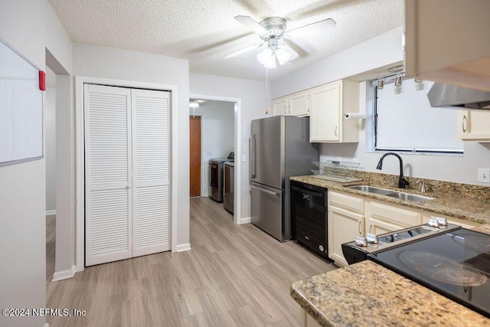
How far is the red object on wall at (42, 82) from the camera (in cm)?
158.8
